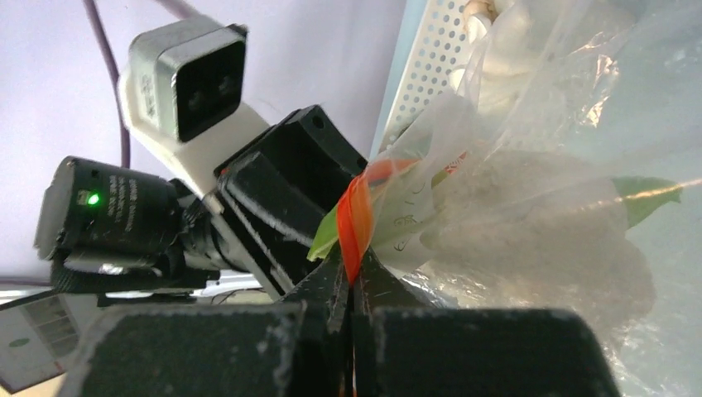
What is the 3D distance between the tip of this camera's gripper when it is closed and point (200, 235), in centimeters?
11.4

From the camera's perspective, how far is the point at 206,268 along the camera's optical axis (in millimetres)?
243

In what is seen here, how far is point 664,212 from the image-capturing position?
26.4cm

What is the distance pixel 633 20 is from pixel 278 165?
0.31 m

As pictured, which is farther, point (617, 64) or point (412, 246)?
point (617, 64)

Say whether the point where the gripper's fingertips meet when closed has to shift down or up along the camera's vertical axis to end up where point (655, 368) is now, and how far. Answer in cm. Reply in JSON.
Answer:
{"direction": "down", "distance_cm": 11.1}

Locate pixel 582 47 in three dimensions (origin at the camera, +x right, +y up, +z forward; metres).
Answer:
(0.203, 0.136, 0.313)

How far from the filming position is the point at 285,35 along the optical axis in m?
0.63

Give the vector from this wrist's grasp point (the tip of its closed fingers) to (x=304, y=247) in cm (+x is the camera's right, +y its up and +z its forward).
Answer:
(-2.3, -0.6, 2.2)

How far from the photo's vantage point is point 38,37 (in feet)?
1.74

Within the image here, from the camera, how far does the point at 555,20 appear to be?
33.7 centimetres

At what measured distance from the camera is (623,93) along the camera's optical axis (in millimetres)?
287

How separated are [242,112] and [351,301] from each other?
0.435 feet

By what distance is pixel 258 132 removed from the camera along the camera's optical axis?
185mm

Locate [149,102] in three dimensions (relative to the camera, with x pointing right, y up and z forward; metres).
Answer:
(-0.089, 0.042, 0.153)

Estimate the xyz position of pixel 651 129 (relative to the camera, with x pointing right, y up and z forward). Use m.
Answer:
(0.229, 0.054, 0.270)

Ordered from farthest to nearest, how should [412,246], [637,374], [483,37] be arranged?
[483,37] > [637,374] > [412,246]

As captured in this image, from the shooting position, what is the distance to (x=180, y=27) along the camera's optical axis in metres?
0.15

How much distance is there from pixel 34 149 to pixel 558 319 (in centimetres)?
78.5

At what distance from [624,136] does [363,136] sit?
1.696 ft

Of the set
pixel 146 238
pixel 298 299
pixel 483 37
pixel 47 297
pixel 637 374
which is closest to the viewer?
pixel 298 299

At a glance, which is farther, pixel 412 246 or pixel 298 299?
pixel 412 246

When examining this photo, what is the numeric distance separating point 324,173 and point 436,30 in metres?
0.34

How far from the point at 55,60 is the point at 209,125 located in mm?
573

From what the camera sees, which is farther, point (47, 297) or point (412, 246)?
point (47, 297)

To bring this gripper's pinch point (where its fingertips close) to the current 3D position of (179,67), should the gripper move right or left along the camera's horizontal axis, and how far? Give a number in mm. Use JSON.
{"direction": "left", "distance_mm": 67}

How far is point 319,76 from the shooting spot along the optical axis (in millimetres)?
678
